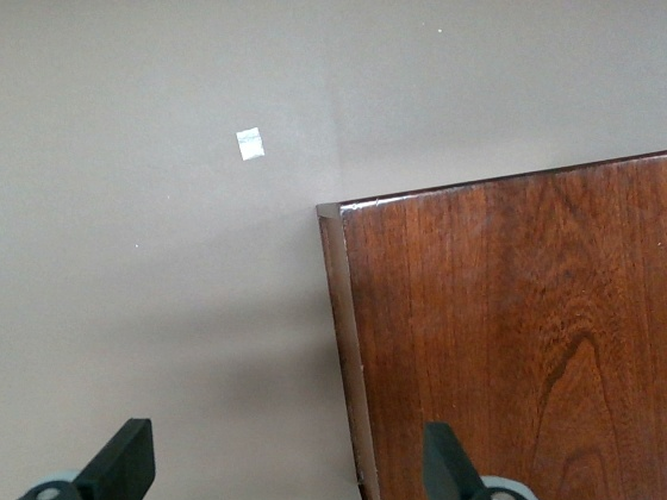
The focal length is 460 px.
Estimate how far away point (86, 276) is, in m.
0.505
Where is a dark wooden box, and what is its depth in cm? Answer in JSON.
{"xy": [498, 302], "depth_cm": 31.0}
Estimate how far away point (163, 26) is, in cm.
46.6
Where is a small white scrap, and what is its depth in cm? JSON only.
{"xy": [250, 139], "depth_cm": 48.7}
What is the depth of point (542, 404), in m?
0.324
